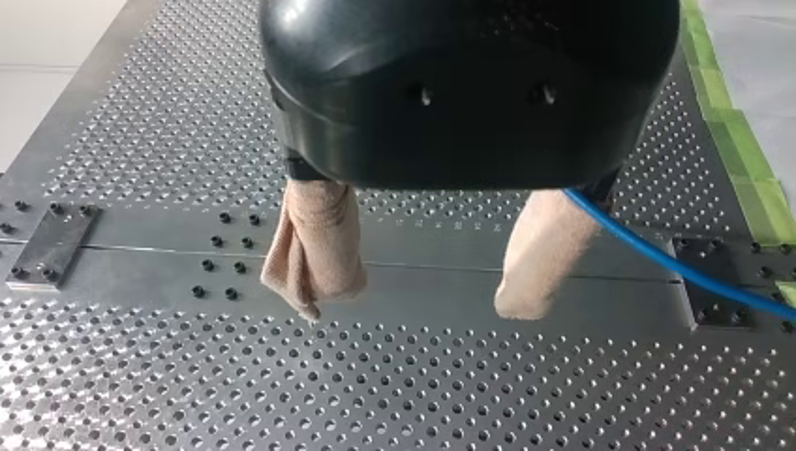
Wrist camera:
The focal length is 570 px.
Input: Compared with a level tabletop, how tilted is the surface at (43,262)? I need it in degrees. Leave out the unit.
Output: 2
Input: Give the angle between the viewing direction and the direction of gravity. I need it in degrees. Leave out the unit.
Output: 41
